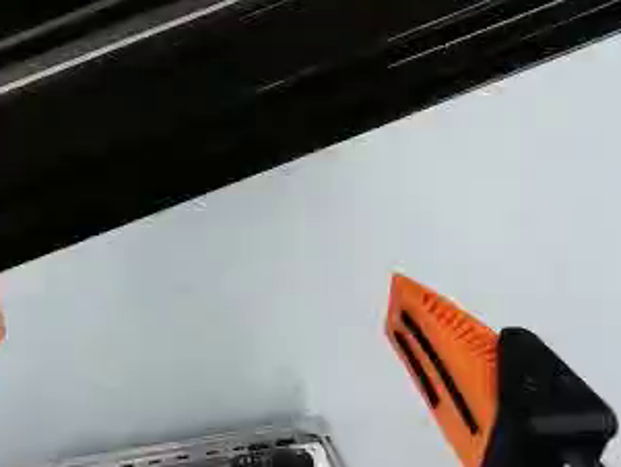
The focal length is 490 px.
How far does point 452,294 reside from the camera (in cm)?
103.6

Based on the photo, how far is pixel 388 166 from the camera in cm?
96.4

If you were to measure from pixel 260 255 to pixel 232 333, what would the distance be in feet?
0.515

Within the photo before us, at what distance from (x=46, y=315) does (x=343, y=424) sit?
23.58 inches

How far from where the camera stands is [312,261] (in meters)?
0.952

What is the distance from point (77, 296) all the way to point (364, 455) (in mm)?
627

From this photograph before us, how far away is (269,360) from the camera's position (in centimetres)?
96.3

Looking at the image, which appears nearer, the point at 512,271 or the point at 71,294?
the point at 71,294

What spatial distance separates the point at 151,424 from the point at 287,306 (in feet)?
1.118

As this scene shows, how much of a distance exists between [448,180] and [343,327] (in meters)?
0.336

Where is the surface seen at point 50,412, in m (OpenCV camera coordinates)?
(-0.481, 0.338, 0.871)

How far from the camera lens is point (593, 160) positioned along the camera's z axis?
3.455 ft

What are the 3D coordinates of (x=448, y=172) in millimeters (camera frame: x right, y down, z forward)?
(247, -116, 994)

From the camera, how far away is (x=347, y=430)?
102.6cm

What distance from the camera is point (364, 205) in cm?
96.3

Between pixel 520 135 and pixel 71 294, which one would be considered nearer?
pixel 71 294

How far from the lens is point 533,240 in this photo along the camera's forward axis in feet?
3.460

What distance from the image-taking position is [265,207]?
2.990ft

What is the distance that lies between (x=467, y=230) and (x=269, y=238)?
0.374m

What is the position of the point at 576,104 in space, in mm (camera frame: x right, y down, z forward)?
(478, -243, 1025)
